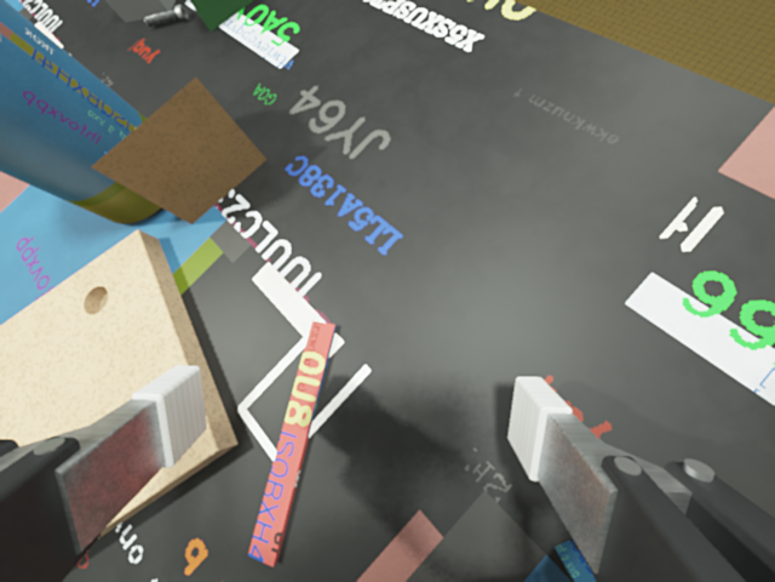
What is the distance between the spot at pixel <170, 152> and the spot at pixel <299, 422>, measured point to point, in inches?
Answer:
5.8
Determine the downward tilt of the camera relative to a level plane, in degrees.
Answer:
71
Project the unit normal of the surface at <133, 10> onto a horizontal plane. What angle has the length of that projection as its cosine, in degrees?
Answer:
0
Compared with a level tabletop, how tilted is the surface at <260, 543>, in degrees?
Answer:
0
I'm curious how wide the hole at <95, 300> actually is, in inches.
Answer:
0.7
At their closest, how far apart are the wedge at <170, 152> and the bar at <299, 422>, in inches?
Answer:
4.1
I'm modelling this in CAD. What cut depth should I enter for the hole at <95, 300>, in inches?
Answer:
0.3
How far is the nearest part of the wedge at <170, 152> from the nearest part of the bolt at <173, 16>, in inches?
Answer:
5.8
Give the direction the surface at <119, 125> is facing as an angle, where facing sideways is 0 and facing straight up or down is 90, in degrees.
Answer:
0
